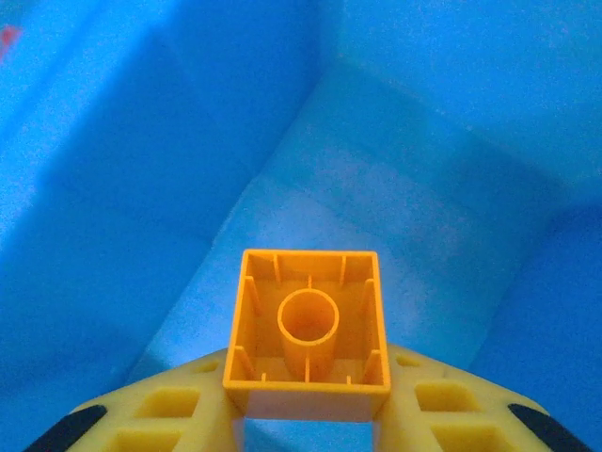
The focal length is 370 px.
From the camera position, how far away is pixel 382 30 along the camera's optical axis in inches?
5.91

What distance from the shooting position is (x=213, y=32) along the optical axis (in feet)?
0.300

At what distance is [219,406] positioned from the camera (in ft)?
0.209

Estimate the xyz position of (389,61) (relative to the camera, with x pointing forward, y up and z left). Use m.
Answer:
(0.165, 0.074, -0.040)

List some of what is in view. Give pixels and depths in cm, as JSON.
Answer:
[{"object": "orange plastic brick", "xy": [308, 325], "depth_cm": 9.1}]

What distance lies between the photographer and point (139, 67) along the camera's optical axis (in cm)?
7.6

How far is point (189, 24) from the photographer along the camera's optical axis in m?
0.082

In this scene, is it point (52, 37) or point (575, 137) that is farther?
point (575, 137)

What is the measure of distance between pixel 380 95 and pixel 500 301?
0.368 ft

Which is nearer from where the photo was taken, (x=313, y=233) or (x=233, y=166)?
(x=233, y=166)

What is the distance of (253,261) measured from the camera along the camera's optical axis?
89 mm

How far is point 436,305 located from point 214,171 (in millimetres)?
114

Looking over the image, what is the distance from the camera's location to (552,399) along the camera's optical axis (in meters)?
0.114

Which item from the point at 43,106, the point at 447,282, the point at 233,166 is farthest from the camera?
the point at 447,282

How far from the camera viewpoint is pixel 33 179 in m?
0.068

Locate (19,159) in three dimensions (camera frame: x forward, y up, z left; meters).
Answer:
(0.067, 0.012, 0.052)

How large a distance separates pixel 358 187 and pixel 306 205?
26 millimetres
